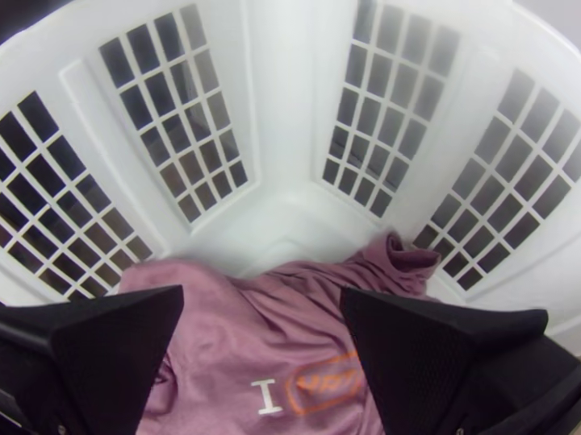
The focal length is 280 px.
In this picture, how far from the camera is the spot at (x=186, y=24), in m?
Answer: about 0.153m
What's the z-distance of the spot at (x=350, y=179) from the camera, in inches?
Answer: about 10.6in
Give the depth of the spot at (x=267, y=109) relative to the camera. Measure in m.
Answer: about 0.245m
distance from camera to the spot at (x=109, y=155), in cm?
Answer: about 16.7cm
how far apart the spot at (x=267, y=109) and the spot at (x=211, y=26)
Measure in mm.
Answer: about 96mm
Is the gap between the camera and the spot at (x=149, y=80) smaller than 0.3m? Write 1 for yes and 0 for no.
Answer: 1
